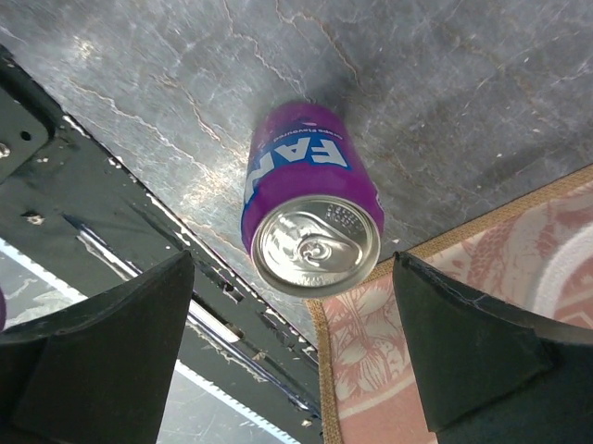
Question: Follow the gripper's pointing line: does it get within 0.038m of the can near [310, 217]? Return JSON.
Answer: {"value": true}

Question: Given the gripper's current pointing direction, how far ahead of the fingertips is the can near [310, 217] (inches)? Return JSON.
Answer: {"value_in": 0.4}

